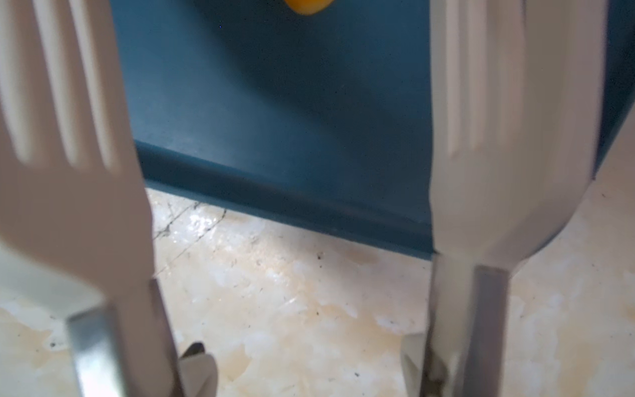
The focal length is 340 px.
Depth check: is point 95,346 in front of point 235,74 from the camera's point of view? yes
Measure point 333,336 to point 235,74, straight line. approximately 116 millimetres
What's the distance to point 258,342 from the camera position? approximately 158 millimetres
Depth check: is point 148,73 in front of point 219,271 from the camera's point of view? yes
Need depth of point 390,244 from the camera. approximately 130 millimetres
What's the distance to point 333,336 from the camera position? approximately 160 millimetres
